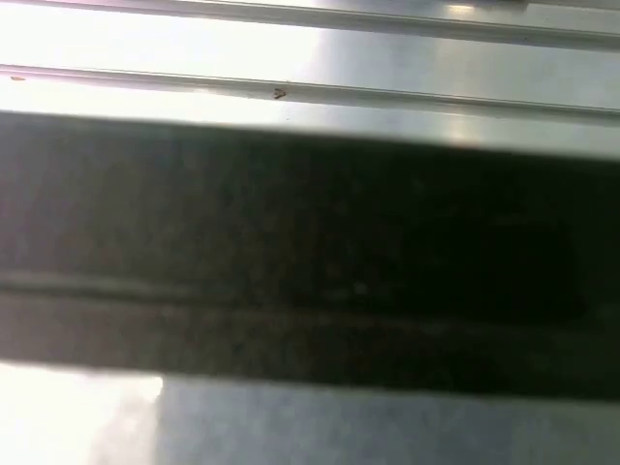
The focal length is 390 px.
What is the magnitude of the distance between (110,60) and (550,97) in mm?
225

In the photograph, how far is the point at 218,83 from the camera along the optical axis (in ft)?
0.642

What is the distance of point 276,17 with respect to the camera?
0.644 ft

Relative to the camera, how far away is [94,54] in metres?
0.193

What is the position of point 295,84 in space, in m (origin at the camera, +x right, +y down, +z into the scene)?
(-0.006, -0.078, 0.196)

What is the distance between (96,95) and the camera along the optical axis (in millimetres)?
194

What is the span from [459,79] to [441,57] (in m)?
0.015

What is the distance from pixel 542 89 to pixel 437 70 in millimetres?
55

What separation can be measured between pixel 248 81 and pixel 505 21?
0.447 ft

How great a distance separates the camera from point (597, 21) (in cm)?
19.7

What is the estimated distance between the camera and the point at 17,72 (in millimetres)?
193

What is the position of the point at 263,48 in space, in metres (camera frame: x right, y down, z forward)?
(-0.023, -0.096, 0.195)

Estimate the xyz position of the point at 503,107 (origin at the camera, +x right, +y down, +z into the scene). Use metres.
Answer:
(0.101, -0.067, 0.197)

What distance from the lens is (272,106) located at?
196 mm

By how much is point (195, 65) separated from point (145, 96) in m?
0.030

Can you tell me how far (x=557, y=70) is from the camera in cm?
19.6

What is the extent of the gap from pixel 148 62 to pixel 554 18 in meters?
0.210

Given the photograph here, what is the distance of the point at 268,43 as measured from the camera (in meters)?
0.195
